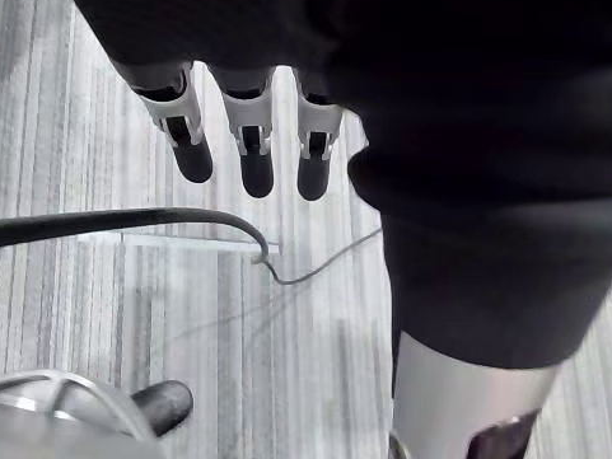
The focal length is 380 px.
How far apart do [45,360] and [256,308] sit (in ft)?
0.982

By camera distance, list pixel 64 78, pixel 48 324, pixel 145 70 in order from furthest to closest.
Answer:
pixel 64 78 → pixel 48 324 → pixel 145 70

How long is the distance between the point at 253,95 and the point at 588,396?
1093 mm

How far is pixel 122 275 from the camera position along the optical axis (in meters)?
0.595

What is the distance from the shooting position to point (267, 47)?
0.209 feet

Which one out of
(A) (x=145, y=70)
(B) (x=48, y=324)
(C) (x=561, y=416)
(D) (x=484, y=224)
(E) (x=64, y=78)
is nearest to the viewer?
(D) (x=484, y=224)

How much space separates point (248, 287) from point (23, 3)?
59.0cm

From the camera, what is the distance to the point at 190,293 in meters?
0.620

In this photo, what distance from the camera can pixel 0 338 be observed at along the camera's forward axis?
529mm

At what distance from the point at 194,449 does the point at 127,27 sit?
638 millimetres

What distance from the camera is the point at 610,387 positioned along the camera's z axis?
0.879 metres

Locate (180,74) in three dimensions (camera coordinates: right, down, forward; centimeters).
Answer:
(-3.5, -4.4, 11.3)

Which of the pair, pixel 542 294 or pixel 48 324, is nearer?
pixel 542 294

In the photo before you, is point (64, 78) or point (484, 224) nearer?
point (484, 224)

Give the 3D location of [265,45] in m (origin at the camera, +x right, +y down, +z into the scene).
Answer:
(-0.006, -0.030, 0.064)

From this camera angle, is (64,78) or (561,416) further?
(561,416)

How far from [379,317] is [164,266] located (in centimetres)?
39.8

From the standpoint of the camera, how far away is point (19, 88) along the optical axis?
62.9 cm

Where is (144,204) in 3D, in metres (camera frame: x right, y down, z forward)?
(-0.268, -0.041, 0.656)

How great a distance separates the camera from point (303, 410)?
639mm

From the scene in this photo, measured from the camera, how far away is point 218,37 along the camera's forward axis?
0.065 meters

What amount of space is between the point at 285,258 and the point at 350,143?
0.280 m

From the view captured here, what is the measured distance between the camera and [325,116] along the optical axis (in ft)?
0.444
